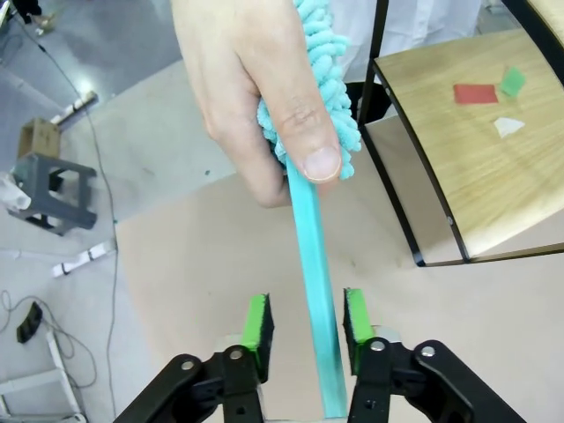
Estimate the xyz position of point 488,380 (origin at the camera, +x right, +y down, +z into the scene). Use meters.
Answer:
(0.282, 0.228, 0.342)

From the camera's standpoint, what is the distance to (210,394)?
94 mm

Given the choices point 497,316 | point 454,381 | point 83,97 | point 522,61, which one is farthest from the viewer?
point 83,97

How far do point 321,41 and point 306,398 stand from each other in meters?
0.401

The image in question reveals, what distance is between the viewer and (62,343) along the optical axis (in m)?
1.374

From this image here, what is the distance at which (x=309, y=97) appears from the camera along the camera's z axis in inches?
4.38

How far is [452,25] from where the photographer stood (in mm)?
447

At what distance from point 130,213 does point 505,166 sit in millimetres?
1562

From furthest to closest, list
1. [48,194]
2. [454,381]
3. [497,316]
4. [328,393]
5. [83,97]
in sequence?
[83,97] → [48,194] → [497,316] → [328,393] → [454,381]

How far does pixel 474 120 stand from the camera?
247 mm

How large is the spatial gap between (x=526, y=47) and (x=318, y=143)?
1.111ft

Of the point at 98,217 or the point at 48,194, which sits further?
the point at 98,217

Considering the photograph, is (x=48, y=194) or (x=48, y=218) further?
(x=48, y=218)

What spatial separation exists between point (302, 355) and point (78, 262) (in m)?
1.494

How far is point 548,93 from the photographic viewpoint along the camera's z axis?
0.786 ft

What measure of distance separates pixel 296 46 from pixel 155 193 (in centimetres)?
151.0

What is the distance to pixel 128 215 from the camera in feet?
4.804

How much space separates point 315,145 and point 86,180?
177.9 cm

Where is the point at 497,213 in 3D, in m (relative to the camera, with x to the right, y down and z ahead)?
(0.179, -0.003, 0.231)

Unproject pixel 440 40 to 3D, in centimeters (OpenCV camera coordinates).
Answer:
(28.2, -32.5, 47.8)

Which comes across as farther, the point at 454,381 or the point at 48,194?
the point at 48,194

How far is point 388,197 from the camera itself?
0.406 m

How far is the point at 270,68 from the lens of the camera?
4.33 inches
